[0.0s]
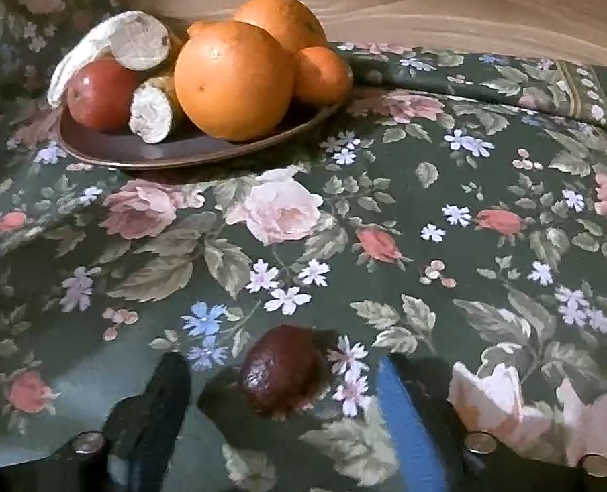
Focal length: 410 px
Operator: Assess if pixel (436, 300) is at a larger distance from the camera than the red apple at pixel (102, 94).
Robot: no
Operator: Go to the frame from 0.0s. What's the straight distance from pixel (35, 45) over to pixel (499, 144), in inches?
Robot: 14 inches
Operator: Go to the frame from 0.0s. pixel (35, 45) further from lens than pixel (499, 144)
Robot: yes
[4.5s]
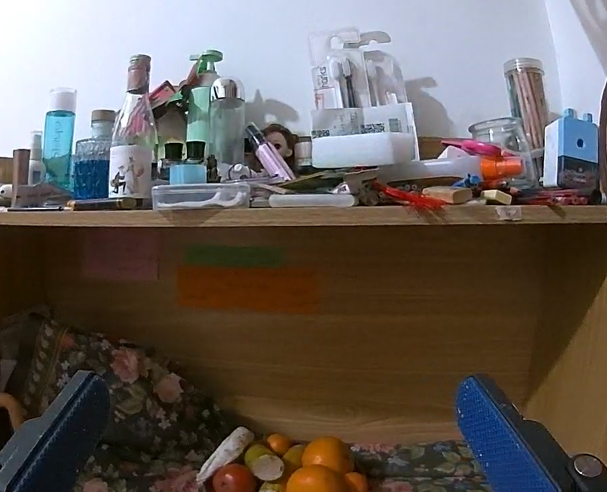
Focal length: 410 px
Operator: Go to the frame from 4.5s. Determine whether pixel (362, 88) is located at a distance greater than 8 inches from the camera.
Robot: yes
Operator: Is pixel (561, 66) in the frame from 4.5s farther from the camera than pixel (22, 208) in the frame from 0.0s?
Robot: yes
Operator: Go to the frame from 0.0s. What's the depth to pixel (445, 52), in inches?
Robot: 12 inches
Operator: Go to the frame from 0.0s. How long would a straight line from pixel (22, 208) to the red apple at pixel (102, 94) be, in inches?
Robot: 3 inches
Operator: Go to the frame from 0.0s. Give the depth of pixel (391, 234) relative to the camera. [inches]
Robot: 7 inches
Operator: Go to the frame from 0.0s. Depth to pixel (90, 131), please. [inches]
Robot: 9 inches
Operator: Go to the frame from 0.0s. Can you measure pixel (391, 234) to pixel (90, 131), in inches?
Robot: 7 inches
